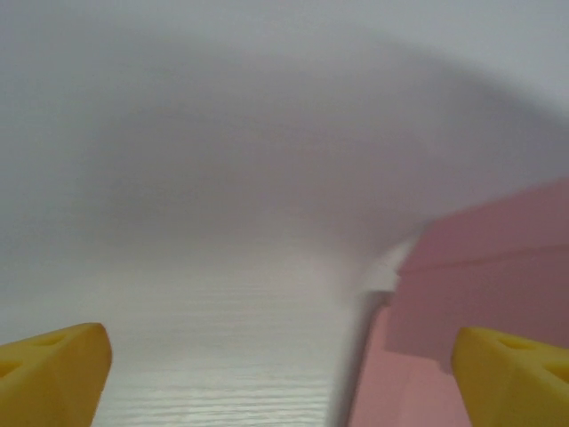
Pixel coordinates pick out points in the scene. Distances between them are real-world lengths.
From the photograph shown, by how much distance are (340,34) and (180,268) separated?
5.47 inches

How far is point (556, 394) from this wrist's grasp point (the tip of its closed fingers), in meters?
0.057

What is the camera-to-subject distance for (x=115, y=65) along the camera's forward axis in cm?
14.4

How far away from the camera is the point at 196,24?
155 millimetres

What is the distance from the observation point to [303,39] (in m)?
0.170

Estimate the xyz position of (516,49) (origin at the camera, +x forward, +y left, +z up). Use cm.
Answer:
(21.4, -14.5, 10.2)

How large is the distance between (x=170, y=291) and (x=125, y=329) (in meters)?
0.023

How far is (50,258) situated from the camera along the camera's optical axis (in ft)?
0.448

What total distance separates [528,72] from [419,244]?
0.136 meters

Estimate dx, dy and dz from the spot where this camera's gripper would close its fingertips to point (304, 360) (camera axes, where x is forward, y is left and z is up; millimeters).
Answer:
(75, -9, -37)

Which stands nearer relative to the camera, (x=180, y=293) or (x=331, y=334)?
(x=180, y=293)

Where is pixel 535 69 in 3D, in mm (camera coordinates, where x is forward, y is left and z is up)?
(219, -161, 91)

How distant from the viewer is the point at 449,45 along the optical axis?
0.649 feet

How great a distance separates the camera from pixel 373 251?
0.181 metres

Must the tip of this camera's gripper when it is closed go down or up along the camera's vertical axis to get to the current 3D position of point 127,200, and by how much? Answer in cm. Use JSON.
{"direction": "up", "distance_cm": 4.0}

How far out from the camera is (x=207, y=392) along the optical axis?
0.506 feet

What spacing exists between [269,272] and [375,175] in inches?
2.93

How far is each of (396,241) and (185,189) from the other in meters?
0.112

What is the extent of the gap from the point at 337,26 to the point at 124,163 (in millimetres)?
124

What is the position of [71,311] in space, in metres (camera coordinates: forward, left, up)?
(0.138, 0.084, -0.039)

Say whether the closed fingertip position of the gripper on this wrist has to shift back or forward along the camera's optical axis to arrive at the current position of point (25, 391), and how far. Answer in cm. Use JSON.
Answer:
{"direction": "back", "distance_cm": 2.9}

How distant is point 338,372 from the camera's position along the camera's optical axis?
174 mm

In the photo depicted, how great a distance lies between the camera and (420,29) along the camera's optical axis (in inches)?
7.55

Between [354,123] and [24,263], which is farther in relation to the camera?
[354,123]
